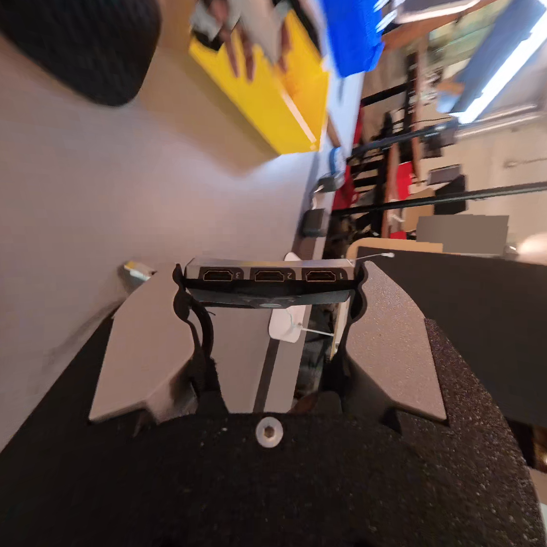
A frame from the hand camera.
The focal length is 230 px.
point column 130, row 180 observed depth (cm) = 29.0
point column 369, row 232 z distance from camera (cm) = 190.1
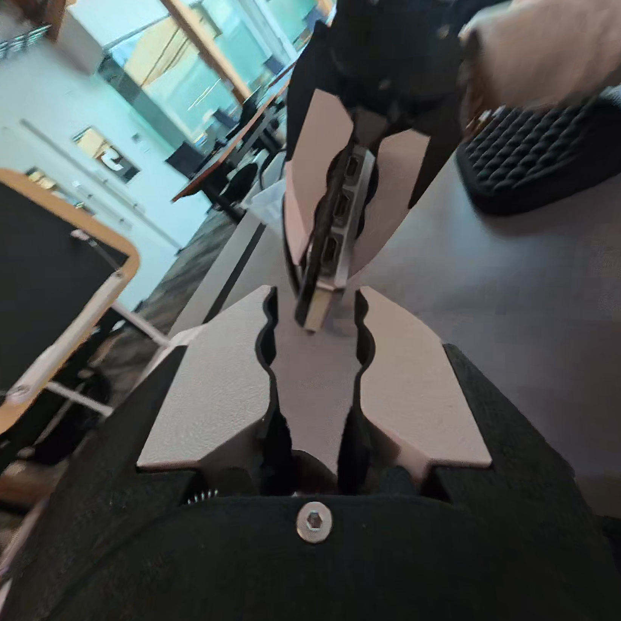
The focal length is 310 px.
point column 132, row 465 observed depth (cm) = 6.2
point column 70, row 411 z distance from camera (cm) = 162.7
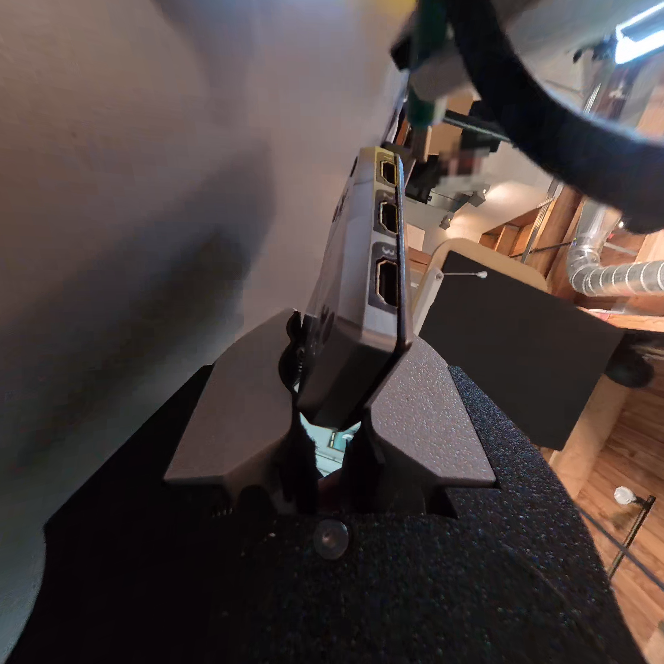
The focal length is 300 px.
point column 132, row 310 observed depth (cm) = 6.5
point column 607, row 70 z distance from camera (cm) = 380.9
